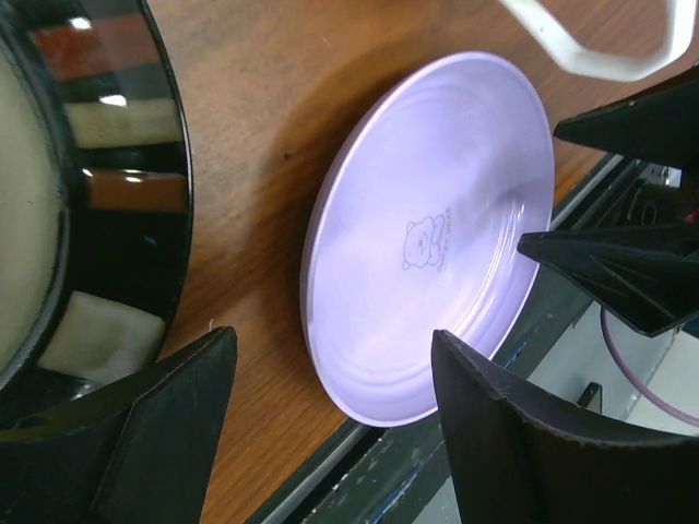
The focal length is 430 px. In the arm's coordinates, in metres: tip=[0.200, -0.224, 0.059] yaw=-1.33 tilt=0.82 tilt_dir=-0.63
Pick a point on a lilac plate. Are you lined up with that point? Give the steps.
Lilac plate: at (440, 179)
Going straight down, the gripper lands at: (262, 290)
Error right in the picture: about 0.111 m
Error up in the picture: about 0.038 m
Picture right, in the arm's axes = (cos(yaw), sin(yaw)) = (cos(-1.33), sin(-1.33)) = (0.238, -0.971)
Picture up, in the arm's axes = (-sin(yaw), cos(yaw)) = (0.971, 0.238)
Move = error right * picture right + error up * picture up = 0.111 * (0.238, -0.971) + 0.038 * (0.971, 0.238) = (0.063, -0.099) m
Goal = tip + move = (0.200, -0.224) + (0.063, -0.099) = (0.263, -0.323) m
Distance to move = sqrt(0.063^2 + (-0.099)^2) = 0.117 m
Lined up (within 0.02 m)? 0.117 >= 0.02, so no
